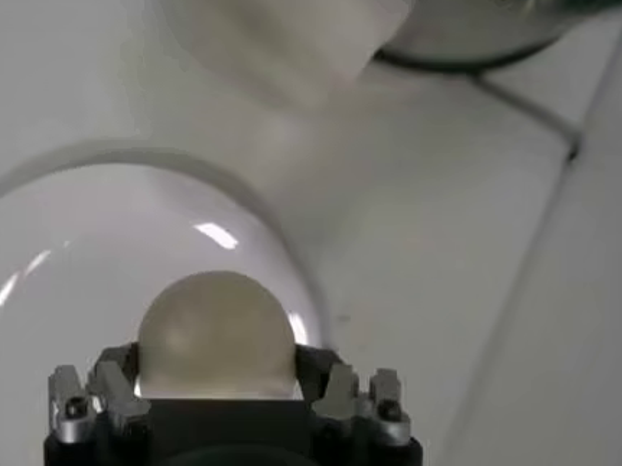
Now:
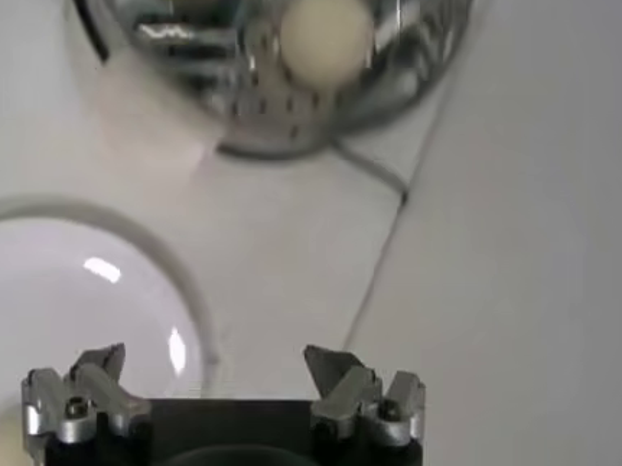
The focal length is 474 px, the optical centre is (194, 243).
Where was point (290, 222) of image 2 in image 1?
[427, 183]
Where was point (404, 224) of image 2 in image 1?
[572, 185]
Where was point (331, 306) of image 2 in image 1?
[475, 290]
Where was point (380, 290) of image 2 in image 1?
[537, 273]
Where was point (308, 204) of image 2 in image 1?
[449, 160]
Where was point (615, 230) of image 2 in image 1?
out of view
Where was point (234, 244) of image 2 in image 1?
[357, 208]
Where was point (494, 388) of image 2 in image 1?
out of view
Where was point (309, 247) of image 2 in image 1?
[449, 215]
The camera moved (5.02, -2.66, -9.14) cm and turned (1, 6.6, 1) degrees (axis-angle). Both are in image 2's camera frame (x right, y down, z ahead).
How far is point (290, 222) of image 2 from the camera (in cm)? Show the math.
In image 1: (427, 183)
Lens distortion: small
Without the rotation = (427, 183) rotated by (-1, -6.6, -1) degrees = (361, 191)
Disparity in x = 361 - 290 = 71 px
Pixels from centre = 361 - 194 = 167 px
Depth = (focal length * move right - pixels from centre * move ahead) / disparity = (474 * 5.02 - 167 * (-9.14)) / 71 = (2379.48 - (-1526.38)) / 71 = 3905.86 / 71 = 55.0 cm
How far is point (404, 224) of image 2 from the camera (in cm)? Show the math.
In image 1: (572, 185)
Lens distortion: small
Without the rotation = (572, 185) rotated by (-1, -6.6, -1) degrees = (488, 192)
Disparity in x = 488 - 404 = 84 px
Pixels from centre = 488 - 194 = 294 px
Depth = (focal length * move right - pixels from centre * move ahead) / disparity = (474 * 5.02 - 294 * (-9.14)) / 84 = (2379.48 - (-2687.16)) / 84 = 5066.64 / 84 = 60.3 cm
